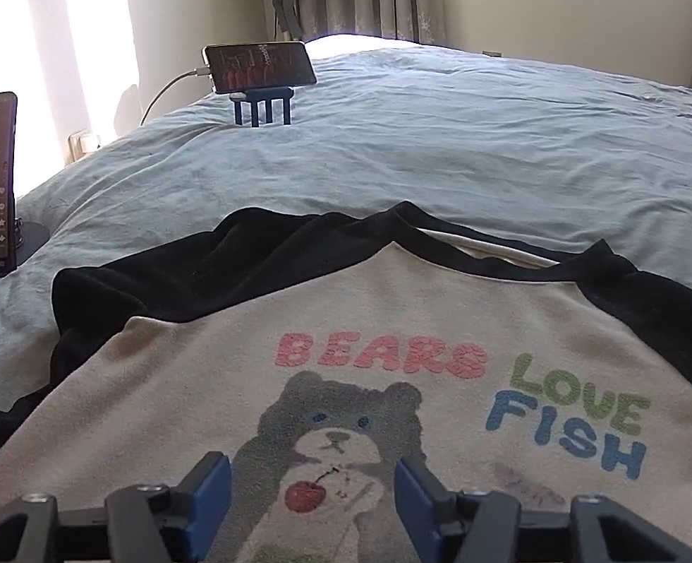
In this image, the depth of the bed at pixel x=518, y=152 is roughly 56.7cm.
The picture puts the small blue stand at pixel x=262, y=95 at a depth of 69.3cm.
Seen from the camera, the shirt at pixel x=455, y=322 lies at a depth of 29.0cm.
